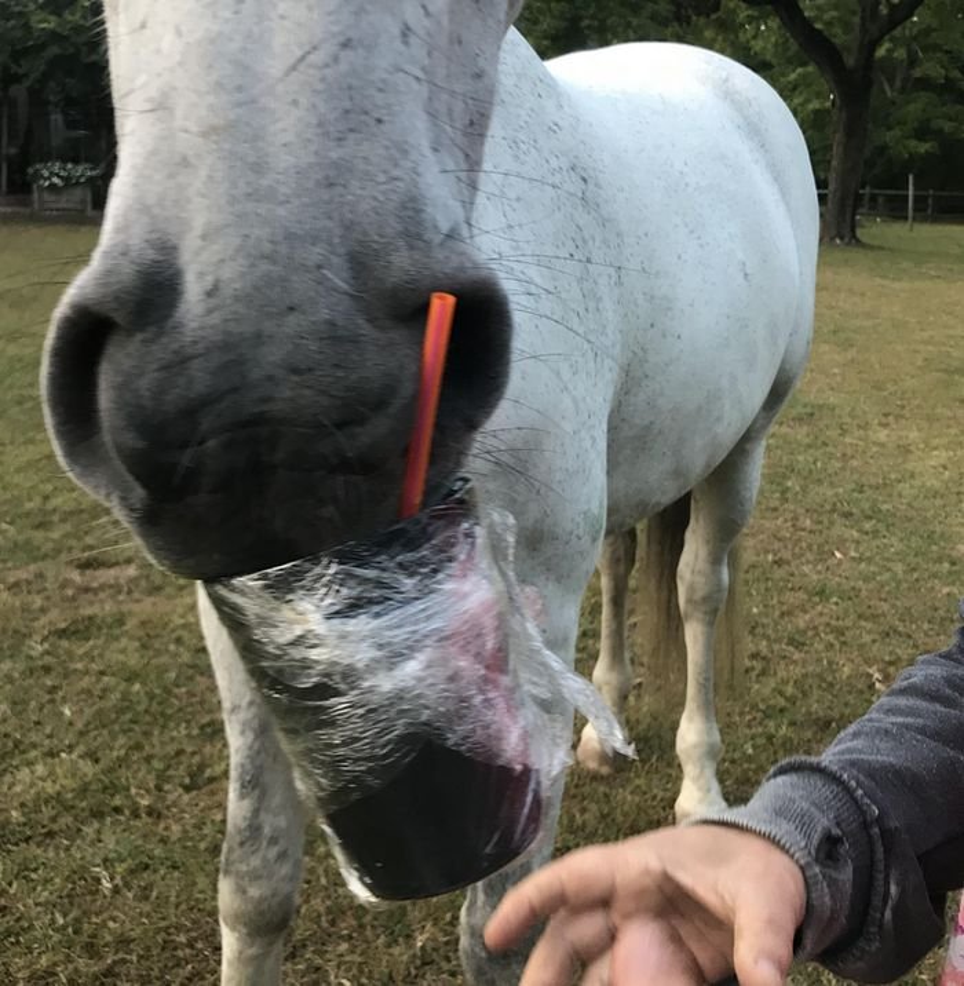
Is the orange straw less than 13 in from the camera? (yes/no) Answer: No.
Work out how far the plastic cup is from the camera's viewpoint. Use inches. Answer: 25.8
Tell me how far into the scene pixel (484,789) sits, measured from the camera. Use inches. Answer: 26.4
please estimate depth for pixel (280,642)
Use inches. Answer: 25.4
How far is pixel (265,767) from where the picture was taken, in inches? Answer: 35.2
